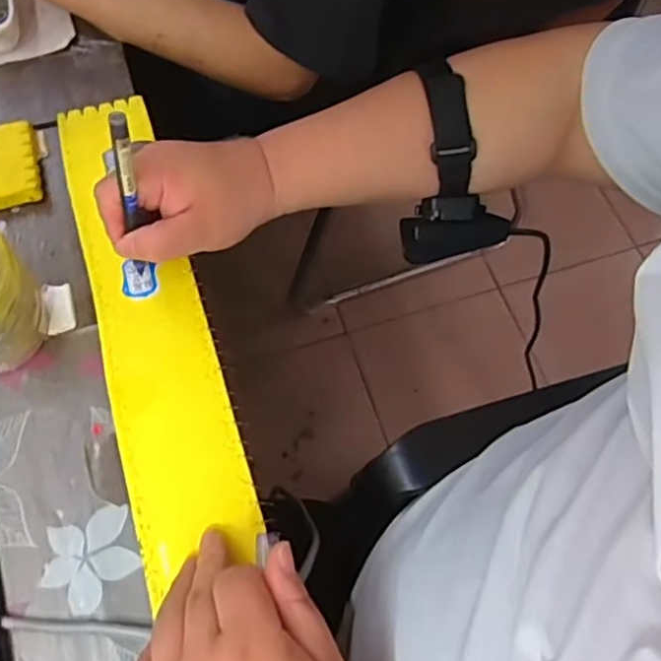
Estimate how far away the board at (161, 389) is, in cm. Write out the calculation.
Opposite edges: (59, 113), (161, 602)
Actual size ≈ 31.9 cm
Apparent size = sqrt((161 - 59)^2 + (602 - 113)^2) = 500 px
Focal length ≈ 640 px
Depth = focal length * actual size / apparent size = 640 * 31.9 / 500 = 40.8 cm
